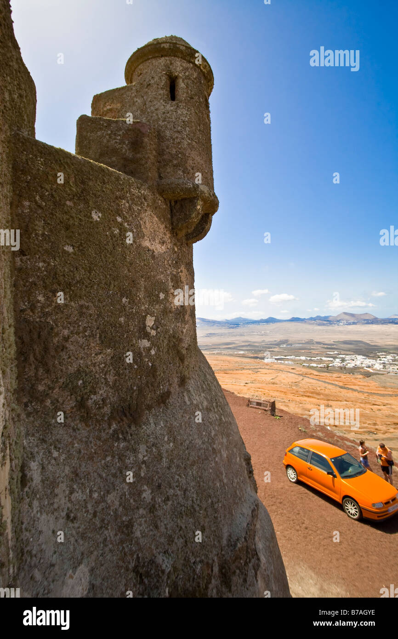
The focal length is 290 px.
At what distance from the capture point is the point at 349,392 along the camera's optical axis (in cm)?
3158

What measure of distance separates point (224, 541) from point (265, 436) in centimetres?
1021

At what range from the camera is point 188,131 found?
471 cm

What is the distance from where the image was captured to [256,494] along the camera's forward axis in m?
5.95

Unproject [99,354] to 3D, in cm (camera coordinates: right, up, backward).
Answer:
(-116, -40, -339)

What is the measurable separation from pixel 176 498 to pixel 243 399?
15.9 metres

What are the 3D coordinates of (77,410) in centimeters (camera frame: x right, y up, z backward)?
(-133, -100, -321)

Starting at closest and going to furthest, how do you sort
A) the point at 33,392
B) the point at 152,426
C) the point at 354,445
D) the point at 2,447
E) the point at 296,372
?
the point at 2,447, the point at 33,392, the point at 152,426, the point at 354,445, the point at 296,372

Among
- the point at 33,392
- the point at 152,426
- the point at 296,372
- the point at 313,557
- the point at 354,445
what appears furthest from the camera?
the point at 296,372

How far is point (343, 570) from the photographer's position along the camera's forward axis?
700 centimetres

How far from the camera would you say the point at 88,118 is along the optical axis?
4.09 metres

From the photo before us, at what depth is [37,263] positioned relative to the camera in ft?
9.73

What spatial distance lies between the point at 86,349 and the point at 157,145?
3362 mm

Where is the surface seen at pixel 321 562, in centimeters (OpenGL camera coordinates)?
(302, -601, -722)

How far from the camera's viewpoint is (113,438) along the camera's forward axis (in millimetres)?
3459

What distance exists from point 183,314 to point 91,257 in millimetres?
1998

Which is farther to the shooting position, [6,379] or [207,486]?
[207,486]

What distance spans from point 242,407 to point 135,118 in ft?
51.7

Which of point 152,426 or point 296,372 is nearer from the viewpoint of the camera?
point 152,426

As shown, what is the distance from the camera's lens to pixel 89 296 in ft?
10.9

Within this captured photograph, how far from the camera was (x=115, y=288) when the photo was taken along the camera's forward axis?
11.7 ft

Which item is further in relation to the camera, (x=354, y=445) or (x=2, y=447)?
(x=354, y=445)

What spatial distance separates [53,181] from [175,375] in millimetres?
3051
